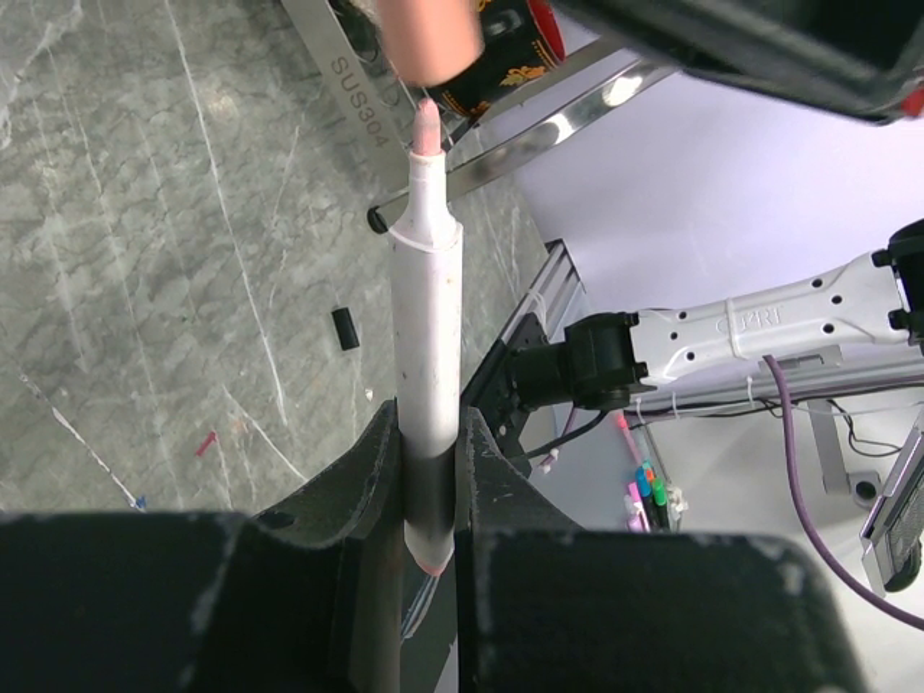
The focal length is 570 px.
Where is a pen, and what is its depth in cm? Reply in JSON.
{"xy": [429, 288], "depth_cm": 9.3}
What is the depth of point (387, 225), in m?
0.48
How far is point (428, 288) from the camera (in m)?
0.09
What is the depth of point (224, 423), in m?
0.32
